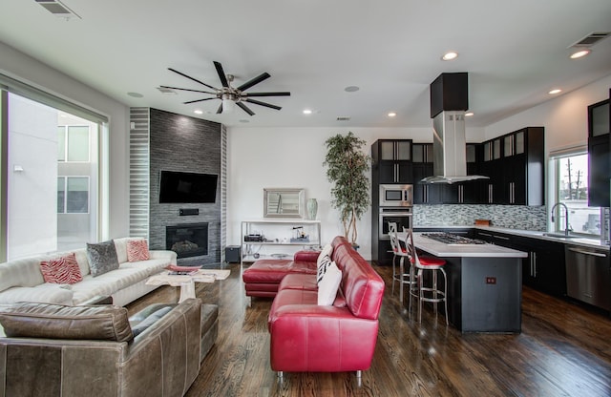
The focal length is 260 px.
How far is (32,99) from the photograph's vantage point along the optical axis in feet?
11.0

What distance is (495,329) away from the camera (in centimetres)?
284

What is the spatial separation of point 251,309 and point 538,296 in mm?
4312

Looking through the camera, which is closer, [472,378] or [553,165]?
[472,378]

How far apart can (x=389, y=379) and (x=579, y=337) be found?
2.31 metres

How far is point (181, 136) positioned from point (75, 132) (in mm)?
1687

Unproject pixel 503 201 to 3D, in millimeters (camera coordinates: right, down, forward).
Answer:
(3901, 66, 5117)

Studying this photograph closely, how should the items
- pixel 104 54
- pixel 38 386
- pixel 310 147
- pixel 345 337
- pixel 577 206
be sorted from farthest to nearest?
pixel 310 147 > pixel 577 206 > pixel 104 54 > pixel 345 337 > pixel 38 386

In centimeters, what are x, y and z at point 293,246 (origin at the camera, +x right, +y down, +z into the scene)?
(-29, 115, 622)

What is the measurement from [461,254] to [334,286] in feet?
4.89

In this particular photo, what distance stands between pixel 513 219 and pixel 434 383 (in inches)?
187

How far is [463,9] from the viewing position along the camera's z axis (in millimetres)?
2316

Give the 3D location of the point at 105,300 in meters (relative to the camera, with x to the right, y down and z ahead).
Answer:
(-1.91, 0.97, 2.48)

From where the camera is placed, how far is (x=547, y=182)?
183 inches

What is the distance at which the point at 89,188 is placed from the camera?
4355 millimetres

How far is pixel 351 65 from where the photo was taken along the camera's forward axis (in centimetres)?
332

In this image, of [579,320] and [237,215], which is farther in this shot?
[237,215]

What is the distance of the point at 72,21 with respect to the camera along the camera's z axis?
8.47 feet

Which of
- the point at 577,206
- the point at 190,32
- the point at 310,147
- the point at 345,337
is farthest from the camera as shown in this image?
the point at 310,147

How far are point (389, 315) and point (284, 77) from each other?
11.5 ft

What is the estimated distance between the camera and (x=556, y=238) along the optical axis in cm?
391

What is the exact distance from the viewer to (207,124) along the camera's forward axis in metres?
5.74

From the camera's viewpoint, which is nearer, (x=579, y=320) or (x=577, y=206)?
(x=579, y=320)
